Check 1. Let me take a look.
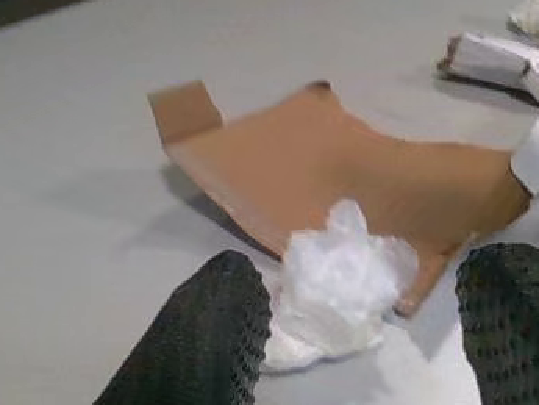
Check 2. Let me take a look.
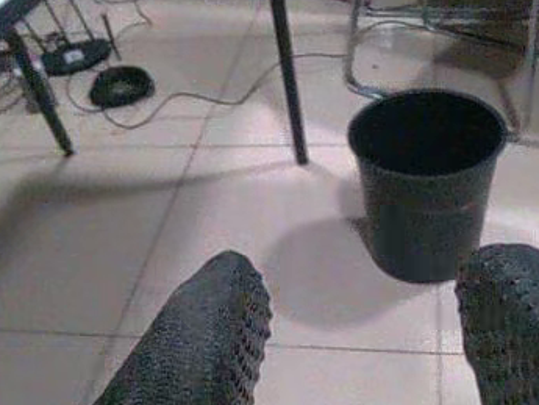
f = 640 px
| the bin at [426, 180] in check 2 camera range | 86.0 centimetres |
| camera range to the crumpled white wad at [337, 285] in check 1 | 24.6 centimetres |
